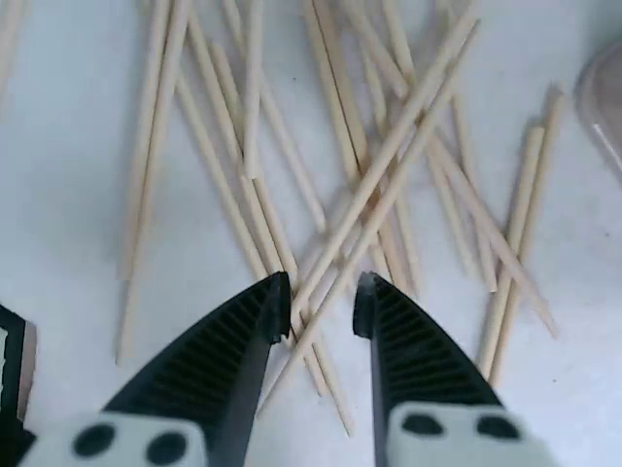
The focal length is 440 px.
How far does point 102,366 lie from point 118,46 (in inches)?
5.89

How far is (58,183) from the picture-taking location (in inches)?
7.54

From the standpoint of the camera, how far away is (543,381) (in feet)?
0.71

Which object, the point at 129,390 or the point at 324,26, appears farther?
the point at 324,26

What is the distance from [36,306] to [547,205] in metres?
0.24

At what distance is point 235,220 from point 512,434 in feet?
0.46

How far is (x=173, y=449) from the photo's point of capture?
0.07 metres

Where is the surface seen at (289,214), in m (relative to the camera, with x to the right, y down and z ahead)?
(-0.007, -0.006, 0.193)

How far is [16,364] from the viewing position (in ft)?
0.67

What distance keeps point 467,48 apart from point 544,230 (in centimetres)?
8.5

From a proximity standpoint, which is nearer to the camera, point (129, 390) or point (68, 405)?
point (129, 390)

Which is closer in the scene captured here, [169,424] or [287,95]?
[169,424]

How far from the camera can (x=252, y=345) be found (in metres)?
0.11

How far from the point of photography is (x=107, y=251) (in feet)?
0.66

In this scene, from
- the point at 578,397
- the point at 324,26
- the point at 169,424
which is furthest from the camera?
the point at 578,397

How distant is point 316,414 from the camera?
0.23 m

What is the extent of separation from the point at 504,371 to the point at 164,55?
20.8cm

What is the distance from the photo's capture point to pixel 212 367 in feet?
0.31

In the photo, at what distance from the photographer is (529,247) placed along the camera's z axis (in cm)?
19.6

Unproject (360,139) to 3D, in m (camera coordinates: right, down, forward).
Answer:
(0.022, -0.036, 0.183)

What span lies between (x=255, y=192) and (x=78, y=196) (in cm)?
7.8

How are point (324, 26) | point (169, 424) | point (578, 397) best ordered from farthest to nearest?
point (578, 397)
point (324, 26)
point (169, 424)

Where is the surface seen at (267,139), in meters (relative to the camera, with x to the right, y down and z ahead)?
(-0.016, -0.037, 0.183)
